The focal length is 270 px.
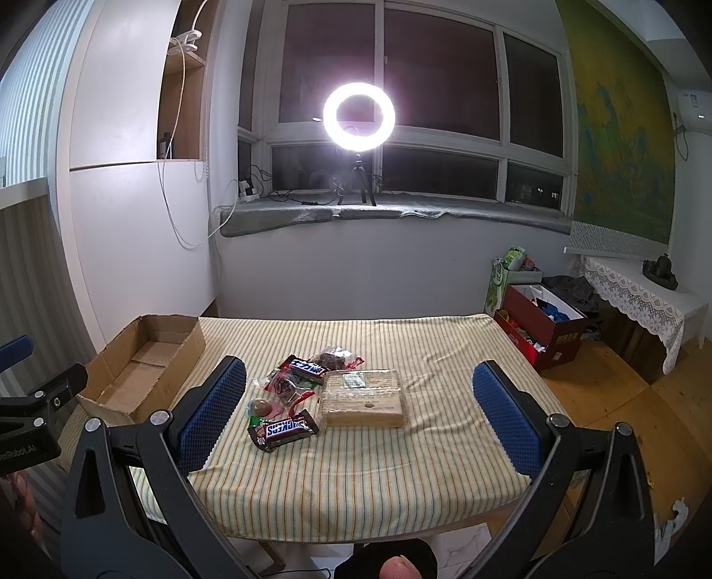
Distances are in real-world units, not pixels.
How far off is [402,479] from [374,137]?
0.986 metres

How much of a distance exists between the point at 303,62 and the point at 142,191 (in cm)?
138.8

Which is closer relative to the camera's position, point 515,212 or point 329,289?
point 329,289

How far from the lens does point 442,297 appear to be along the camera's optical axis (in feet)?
3.464

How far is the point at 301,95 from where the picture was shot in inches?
53.51

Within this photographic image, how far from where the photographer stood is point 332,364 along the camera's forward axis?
0.423 meters

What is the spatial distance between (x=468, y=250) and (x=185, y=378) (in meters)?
0.982

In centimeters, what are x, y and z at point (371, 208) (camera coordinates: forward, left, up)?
(92.2, -4.9, 25.4)

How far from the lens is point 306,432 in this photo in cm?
29.6

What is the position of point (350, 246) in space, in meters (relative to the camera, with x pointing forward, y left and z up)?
(0.955, 0.022, 0.122)

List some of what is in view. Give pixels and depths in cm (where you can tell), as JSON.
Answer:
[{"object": "yellow-striped tablecloth", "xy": [369, 481], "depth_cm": 24.4}, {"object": "glowing ring light", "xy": [358, 113]}, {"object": "tan wrapped block", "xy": [364, 398], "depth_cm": 33.4}]

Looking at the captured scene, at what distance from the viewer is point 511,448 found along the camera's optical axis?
2.71 inches

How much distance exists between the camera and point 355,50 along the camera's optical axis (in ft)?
4.113

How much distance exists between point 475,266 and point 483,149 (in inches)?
40.21

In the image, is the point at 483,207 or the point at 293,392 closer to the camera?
the point at 293,392

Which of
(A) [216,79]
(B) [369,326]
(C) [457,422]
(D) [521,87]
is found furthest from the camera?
(D) [521,87]

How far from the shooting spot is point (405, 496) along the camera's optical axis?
8.83 inches

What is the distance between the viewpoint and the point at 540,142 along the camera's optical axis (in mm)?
1490
